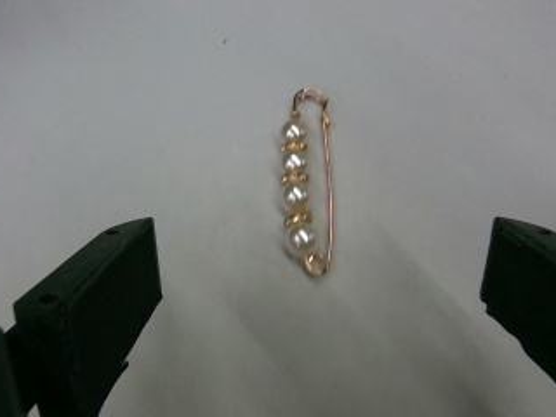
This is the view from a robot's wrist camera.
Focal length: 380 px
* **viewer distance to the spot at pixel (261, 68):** 6.4 in
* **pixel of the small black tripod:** no small black tripod in view
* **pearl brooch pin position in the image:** (308, 193)
